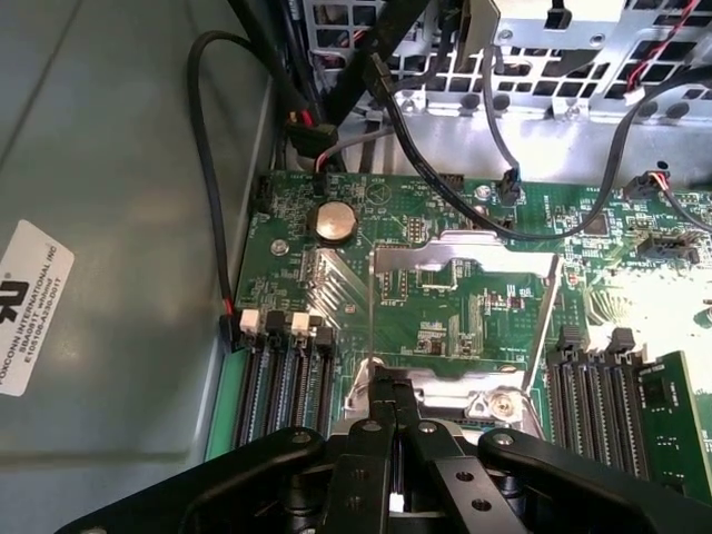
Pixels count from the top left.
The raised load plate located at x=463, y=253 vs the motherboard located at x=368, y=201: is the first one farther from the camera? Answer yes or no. No
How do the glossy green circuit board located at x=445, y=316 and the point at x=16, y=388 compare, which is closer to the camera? The point at x=16, y=388
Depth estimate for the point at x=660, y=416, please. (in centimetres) 16 centimetres
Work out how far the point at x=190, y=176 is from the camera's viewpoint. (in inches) 6 inches
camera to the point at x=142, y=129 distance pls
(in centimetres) 12 centimetres
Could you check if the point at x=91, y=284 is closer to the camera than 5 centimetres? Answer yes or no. No
